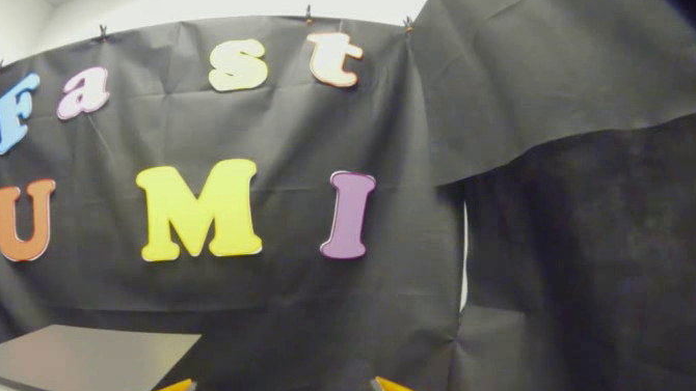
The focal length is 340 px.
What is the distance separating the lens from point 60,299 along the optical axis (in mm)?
704

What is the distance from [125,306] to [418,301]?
87.4cm

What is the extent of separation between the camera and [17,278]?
0.661 m

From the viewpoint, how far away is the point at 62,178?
0.780m

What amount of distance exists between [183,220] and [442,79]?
0.904 metres

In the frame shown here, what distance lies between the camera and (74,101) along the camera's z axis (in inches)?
32.71

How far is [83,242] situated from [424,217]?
1034 millimetres

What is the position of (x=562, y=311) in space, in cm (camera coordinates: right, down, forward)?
(51.7, 26.8, 61.3)

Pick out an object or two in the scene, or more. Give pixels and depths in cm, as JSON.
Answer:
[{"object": "grey box-like cabinet", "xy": [74, 375], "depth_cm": 26.2}]

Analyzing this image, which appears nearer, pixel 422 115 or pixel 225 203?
pixel 225 203

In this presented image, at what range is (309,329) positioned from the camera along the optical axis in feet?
2.909

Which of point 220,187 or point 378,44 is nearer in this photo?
point 220,187

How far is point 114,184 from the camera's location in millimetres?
817

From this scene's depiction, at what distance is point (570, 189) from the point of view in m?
0.587

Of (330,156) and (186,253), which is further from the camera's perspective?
(330,156)

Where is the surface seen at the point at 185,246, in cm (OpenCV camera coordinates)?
(-44.8, 15.1, 84.0)

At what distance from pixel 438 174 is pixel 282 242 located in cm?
51.6

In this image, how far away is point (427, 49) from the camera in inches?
39.75
